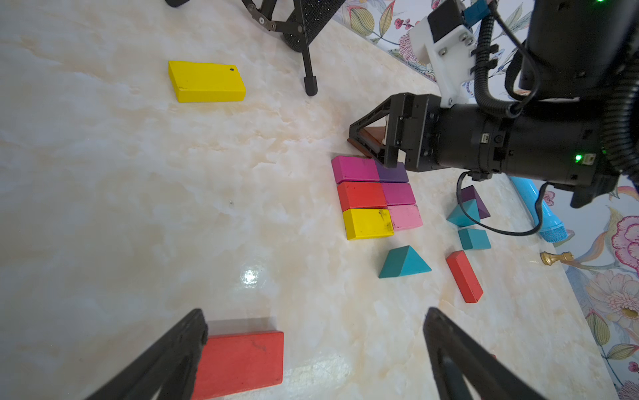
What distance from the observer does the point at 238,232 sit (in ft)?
0.61

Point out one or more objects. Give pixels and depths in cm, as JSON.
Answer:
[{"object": "magenta brick", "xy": [355, 169], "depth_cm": 26.6}, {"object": "red brick", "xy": [242, 360], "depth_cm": 14.9}]

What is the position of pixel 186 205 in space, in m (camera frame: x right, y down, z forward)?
(-0.101, 0.008, 0.175)

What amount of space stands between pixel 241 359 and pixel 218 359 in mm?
15

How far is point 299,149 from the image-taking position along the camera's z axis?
9.88 inches

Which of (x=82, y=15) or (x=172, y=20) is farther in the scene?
(x=172, y=20)

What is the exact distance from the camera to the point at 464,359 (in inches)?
2.78

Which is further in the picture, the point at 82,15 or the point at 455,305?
the point at 455,305

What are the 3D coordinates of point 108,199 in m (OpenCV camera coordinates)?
(-0.141, 0.003, 0.152)

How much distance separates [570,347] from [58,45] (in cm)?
82.7

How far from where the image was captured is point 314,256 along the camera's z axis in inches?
8.52

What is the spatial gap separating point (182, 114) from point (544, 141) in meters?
0.28

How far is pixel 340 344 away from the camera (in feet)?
0.66

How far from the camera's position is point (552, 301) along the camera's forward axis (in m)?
0.46

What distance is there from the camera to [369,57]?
0.41m

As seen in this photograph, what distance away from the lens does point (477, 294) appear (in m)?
0.31

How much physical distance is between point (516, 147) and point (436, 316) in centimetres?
15.0

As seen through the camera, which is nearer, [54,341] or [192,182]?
[54,341]
